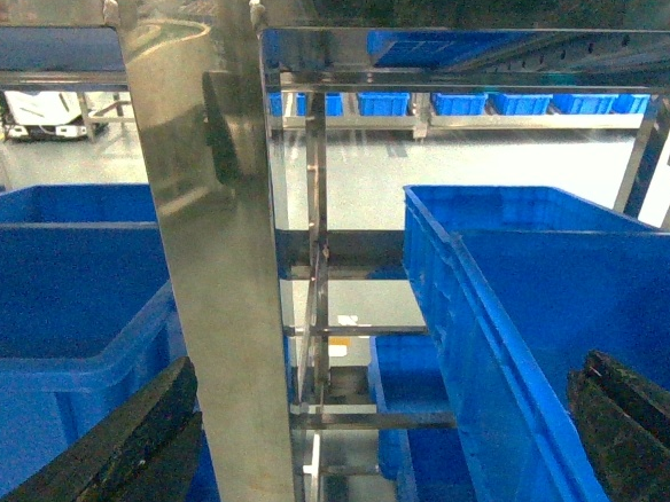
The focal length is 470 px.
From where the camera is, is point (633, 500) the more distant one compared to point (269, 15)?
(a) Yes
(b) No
b
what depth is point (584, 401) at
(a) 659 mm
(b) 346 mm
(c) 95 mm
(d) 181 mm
c
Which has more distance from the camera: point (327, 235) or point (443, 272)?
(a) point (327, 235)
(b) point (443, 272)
a
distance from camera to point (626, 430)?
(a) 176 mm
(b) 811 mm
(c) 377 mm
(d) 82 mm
d
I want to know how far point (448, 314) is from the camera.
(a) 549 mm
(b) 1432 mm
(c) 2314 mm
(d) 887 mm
a
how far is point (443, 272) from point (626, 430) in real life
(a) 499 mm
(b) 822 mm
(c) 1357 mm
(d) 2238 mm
a
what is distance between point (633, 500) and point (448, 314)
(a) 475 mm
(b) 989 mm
a
